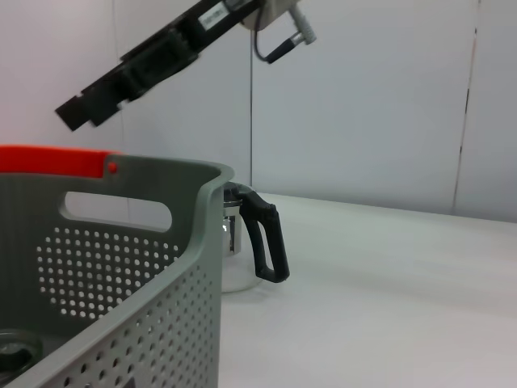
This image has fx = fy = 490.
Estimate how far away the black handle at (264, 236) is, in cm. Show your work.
Real span ≈ 10.8 cm
Opposite edges: (252, 191), (278, 282)
Span in pixels = √((278 − 252)² + (282 − 191)²) = 95 px
Depth = focal length × real span ÷ span in pixels = 490 × 10.8 ÷ 95 = 55.7 cm
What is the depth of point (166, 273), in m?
0.271
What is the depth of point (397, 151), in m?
0.889
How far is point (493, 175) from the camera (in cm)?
84.8
